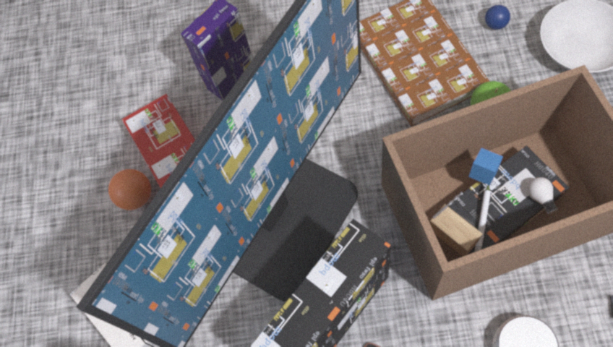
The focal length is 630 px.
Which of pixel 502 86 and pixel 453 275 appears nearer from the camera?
pixel 453 275

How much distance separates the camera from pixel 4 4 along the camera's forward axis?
4.070 feet

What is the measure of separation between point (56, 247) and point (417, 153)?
598mm

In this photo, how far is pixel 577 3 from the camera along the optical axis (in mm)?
1069

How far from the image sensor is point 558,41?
3.543 feet

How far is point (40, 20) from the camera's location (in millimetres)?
1216

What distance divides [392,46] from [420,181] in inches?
9.70

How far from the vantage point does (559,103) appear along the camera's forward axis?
0.937 meters

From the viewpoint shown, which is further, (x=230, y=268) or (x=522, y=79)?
(x=522, y=79)

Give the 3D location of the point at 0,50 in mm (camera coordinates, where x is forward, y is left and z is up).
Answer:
(1196, 582, 233)

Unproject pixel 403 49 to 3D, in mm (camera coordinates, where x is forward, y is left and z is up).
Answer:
(1078, -165, 212)

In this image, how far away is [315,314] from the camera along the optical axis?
774 mm

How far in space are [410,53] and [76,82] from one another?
0.604 metres

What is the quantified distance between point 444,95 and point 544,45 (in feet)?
0.607

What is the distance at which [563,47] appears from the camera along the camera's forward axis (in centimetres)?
107.5

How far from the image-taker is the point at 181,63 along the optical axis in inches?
45.05

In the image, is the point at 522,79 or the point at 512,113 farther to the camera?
the point at 522,79
